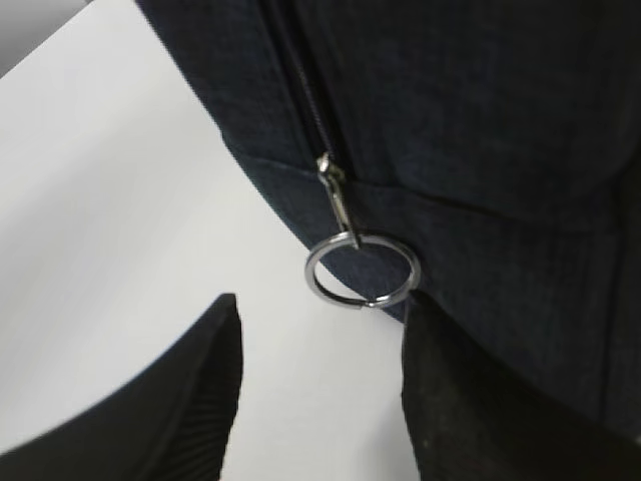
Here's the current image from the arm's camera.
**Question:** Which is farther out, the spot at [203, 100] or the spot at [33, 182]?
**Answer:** spot at [33, 182]

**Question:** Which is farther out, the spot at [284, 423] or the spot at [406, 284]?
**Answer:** spot at [284, 423]

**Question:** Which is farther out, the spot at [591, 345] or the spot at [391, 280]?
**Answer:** spot at [391, 280]

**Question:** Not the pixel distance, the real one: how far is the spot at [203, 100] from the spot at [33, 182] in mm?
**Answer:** 336

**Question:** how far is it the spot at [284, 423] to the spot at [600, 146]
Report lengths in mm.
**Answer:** 147

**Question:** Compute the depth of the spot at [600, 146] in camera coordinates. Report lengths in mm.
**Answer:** 62

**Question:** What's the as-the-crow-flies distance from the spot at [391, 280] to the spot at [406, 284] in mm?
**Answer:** 10

